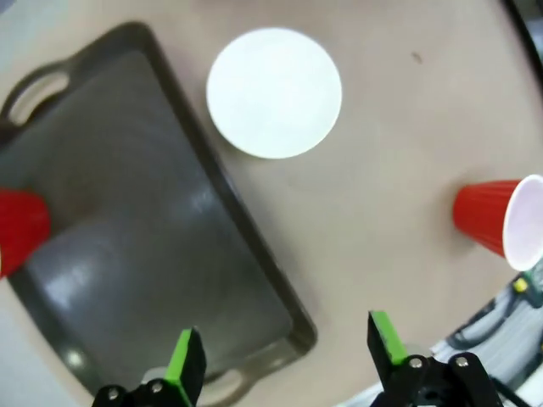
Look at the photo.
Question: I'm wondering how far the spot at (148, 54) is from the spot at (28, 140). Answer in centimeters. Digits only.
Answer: 16.4

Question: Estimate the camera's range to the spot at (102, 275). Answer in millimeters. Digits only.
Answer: 289

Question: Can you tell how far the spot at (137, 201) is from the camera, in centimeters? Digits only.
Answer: 28.5

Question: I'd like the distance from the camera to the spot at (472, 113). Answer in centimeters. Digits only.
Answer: 32.0

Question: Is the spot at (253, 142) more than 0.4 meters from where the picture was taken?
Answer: No.

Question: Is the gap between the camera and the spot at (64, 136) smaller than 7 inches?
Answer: No.

